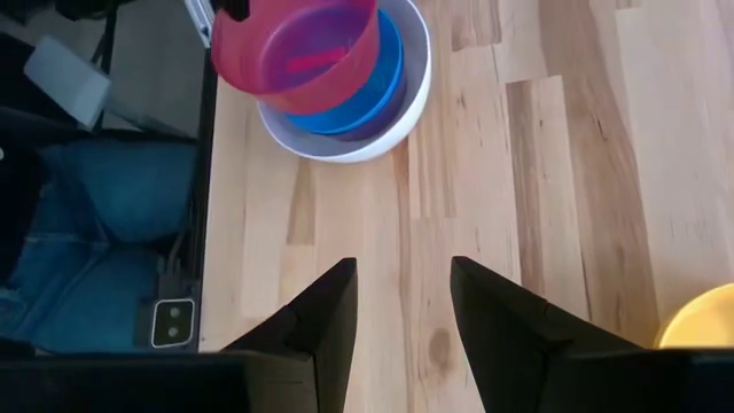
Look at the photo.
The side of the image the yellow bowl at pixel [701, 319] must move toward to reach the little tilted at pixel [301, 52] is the left.
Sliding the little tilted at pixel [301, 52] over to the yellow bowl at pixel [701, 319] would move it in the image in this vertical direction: down.
